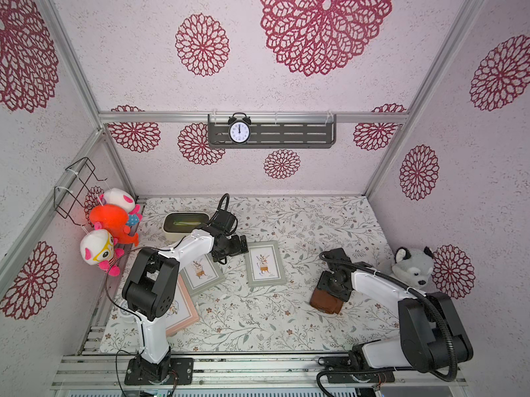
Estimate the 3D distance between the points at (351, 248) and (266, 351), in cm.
55.2
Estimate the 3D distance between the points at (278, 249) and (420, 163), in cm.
62.8
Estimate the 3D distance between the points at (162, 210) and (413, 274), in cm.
103.3
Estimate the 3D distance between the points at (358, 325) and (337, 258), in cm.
29.1
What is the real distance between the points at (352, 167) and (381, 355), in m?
0.827
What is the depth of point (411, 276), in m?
0.776
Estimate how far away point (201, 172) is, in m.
1.172
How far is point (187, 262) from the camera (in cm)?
60.2
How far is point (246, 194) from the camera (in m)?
1.276
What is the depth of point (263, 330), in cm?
83.6
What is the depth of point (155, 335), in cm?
58.6
